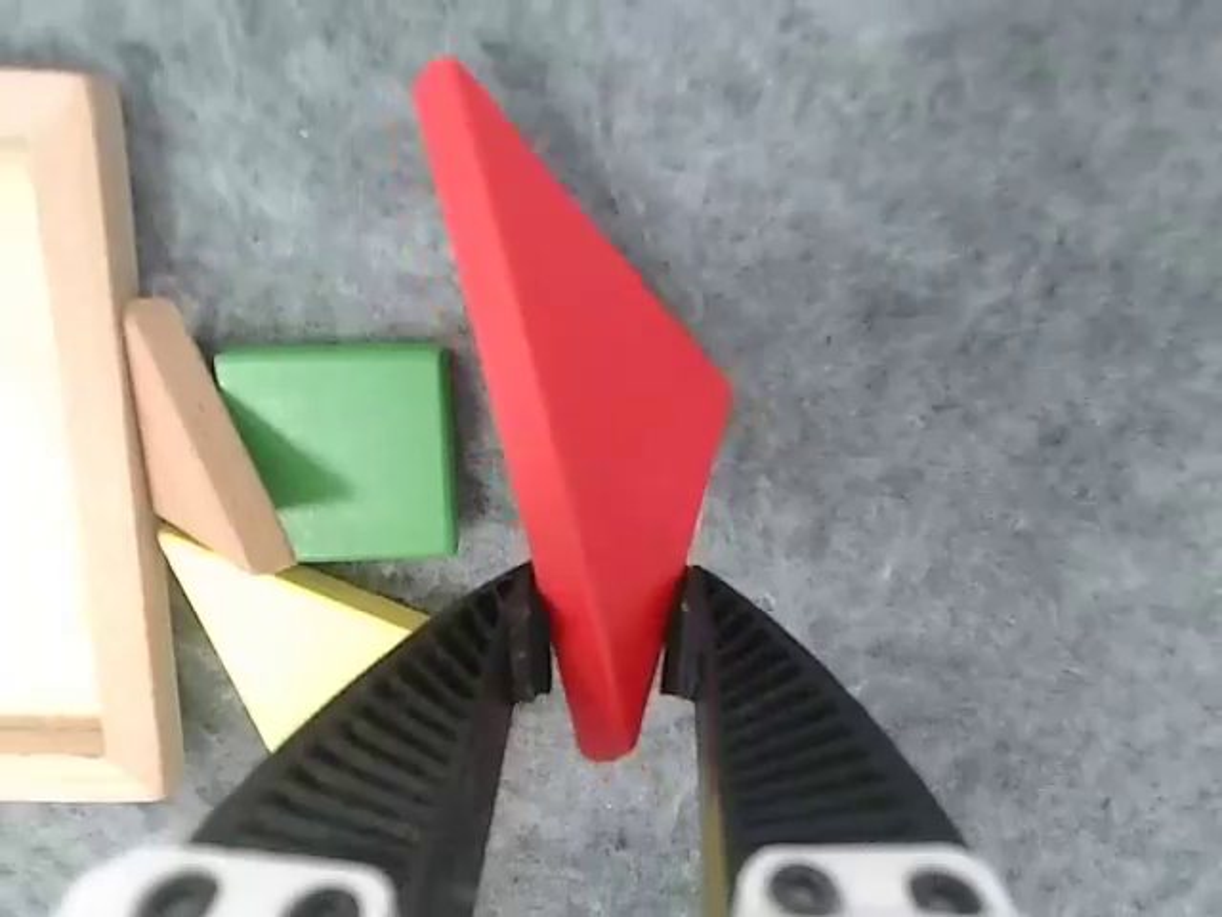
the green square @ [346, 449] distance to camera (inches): 6
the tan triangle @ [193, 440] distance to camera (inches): 5
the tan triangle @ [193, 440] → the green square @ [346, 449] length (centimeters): 2
